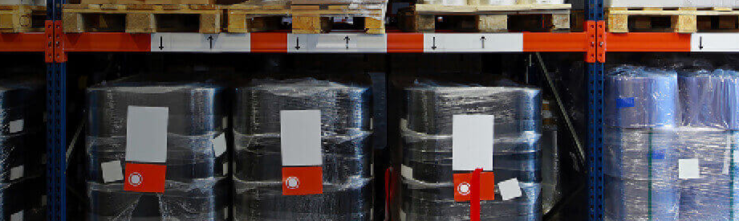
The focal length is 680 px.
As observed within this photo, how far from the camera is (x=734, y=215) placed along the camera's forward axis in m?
3.88

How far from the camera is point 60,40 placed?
370 cm

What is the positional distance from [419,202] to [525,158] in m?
0.63

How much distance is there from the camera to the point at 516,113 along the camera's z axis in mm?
3676

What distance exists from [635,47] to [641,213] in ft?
3.06

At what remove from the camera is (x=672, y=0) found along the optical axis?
3.88 meters

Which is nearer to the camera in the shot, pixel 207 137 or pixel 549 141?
pixel 207 137

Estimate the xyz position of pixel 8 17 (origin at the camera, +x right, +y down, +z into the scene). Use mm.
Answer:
(-2000, -515, 3693)

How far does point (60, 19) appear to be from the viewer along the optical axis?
3719mm

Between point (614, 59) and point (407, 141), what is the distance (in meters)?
2.46

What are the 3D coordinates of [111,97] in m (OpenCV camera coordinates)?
(-1.41, -0.07, 3.64)

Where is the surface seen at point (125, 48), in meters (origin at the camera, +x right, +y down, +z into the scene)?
(-1.34, -0.34, 3.67)

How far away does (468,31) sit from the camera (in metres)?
4.13

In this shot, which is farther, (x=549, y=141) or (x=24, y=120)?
(x=549, y=141)

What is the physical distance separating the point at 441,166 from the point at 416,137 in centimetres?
21

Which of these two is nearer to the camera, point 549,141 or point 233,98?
point 233,98

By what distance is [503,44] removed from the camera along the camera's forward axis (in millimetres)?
3750

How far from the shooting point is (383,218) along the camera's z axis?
5426 millimetres

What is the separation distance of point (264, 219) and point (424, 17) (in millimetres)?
1452

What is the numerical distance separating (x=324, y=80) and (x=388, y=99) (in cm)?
161

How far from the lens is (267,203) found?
369cm
